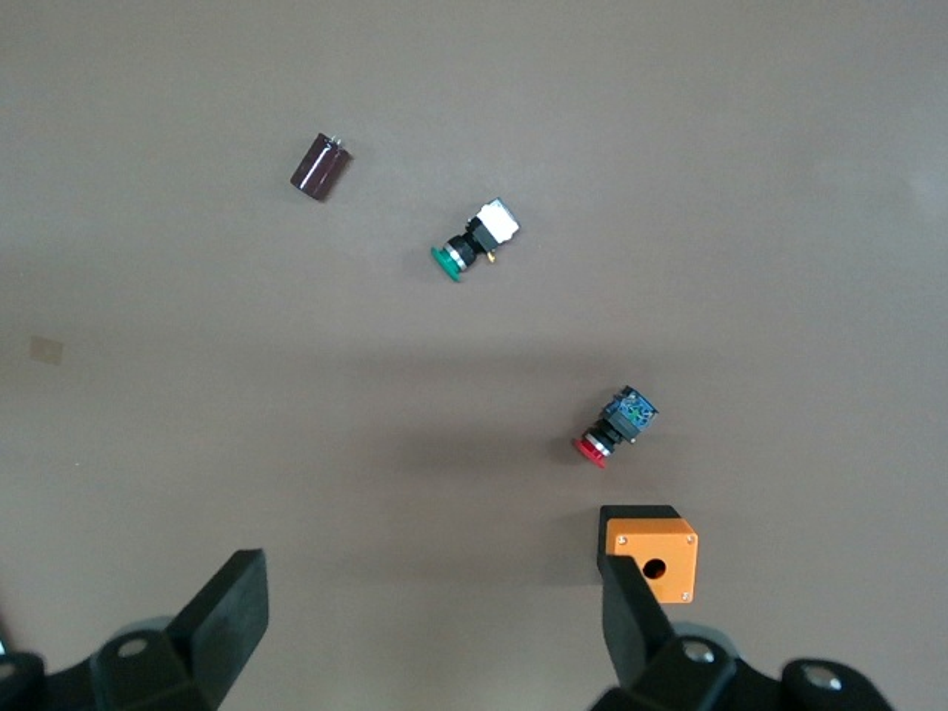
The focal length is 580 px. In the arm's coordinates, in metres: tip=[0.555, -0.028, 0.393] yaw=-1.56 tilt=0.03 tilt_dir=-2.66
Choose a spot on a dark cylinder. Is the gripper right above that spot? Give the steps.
Dark cylinder: at (320, 165)
Where the gripper would land: (456, 360)
Offset right in the picture: about -0.114 m
Offset up in the picture: about 0.178 m
Picture right, in the arm's axes = (cos(yaw), sin(yaw)) = (cos(-1.56), sin(-1.56)) = (0.011, -1.000)
Picture up, in the arm's axes = (-sin(yaw), cos(yaw)) = (1.000, 0.011)
Move = offset right * picture right + offset up * picture up = -0.114 * (0.011, -1.000) + 0.178 * (1.000, 0.011) = (0.177, 0.116) m
Target = tip + move = (0.555, -0.028) + (0.177, 0.116) = (0.732, 0.088) m
Distance to move = sqrt(0.177^2 + 0.116^2) = 0.212 m
Lined up (within 0.02 m)? 0.212 >= 0.02, so no
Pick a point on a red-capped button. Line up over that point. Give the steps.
Red-capped button: at (615, 428)
Where the gripper would land: (456, 360)
Offset right in the picture: about 0.151 m
Offset up in the picture: about -0.066 m
Picture right, in the arm's axes = (cos(yaw), sin(yaw)) = (cos(-1.56), sin(-1.56)) = (0.011, -1.000)
Picture up, in the arm's axes = (-sin(yaw), cos(yaw)) = (1.000, 0.011)
Move = offset right * picture right + offset up * picture up = 0.151 * (0.011, -1.000) + (-0.066) * (1.000, 0.011) = (-0.064, -0.152) m
Target = tip + move = (0.555, -0.028) + (-0.064, -0.152) = (0.491, -0.180) m
Distance to move = sqrt((-0.064)^2 + (-0.152)^2) = 0.165 m
Lined up to begin with (within 0.02 m)? 0.165 >= 0.02, so no
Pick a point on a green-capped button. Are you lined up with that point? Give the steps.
Green-capped button: at (476, 243)
Where the gripper would land: (456, 360)
Offset right in the picture: about 0.020 m
Offset up in the picture: about 0.110 m
Picture right, in the arm's axes = (cos(yaw), sin(yaw)) = (cos(-1.56), sin(-1.56)) = (0.011, -1.000)
Picture up, in the arm's axes = (-sin(yaw), cos(yaw)) = (1.000, 0.011)
Move = offset right * picture right + offset up * picture up = 0.020 * (0.011, -1.000) + 0.110 * (1.000, 0.011) = (0.110, -0.019) m
Target = tip + move = (0.555, -0.028) + (0.110, -0.019) = (0.665, -0.047) m
Distance to move = sqrt(0.110^2 + (-0.019)^2) = 0.112 m
Lined up (within 0.02 m)? 0.112 >= 0.02, so no
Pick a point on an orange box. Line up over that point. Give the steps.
Orange box: at (651, 551)
Where the gripper would land: (456, 360)
Offset right in the picture: about 0.177 m
Offset up in the picture: about -0.173 m
Picture right, in the arm's axes = (cos(yaw), sin(yaw)) = (cos(-1.56), sin(-1.56)) = (0.011, -1.000)
Picture up, in the arm's axes = (-sin(yaw), cos(yaw)) = (1.000, 0.011)
Move = offset right * picture right + offset up * picture up = 0.177 * (0.011, -1.000) + (-0.173) * (1.000, 0.011) = (-0.171, -0.179) m
Target = tip + move = (0.555, -0.028) + (-0.171, -0.179) = (0.384, -0.207) m
Distance to move = sqrt((-0.171)^2 + (-0.179)^2) = 0.248 m
Lined up to begin with (within 0.02 m)? 0.248 >= 0.02, so no
